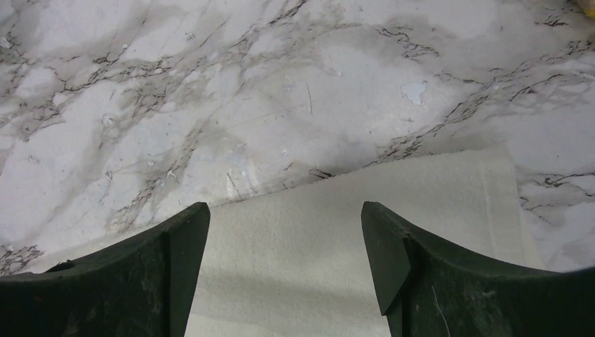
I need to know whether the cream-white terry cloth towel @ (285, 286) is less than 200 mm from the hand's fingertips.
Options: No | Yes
Yes
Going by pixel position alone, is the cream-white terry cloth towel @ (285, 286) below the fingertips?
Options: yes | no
yes
